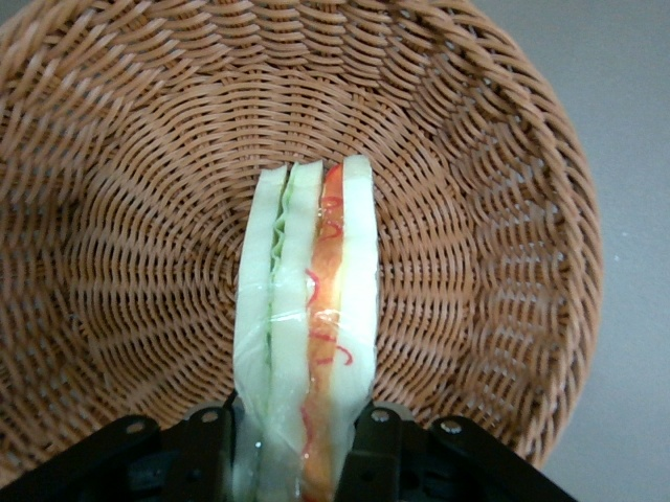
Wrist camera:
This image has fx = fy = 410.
**What's the depth of the wedge at [308, 283] in this frame?**
about 139 mm

**Measure the straight-line distance from the wedge at [308, 283] to the spot at pixel [647, 434].**
about 243 mm

**Checking: how far is the spot at pixel [184, 198] from my camera right now?**
about 207 mm

**What's the depth to the spot at pixel [155, 210]?**
about 209 mm

**Out of the spot at pixel [647, 434] and the spot at pixel [119, 238], which one is the farther away?**
the spot at pixel [647, 434]

**The spot at pixel [292, 146] — depth?**
about 205 mm

**From the camera, how far is the spot at pixel [490, 450]?**
about 101 mm

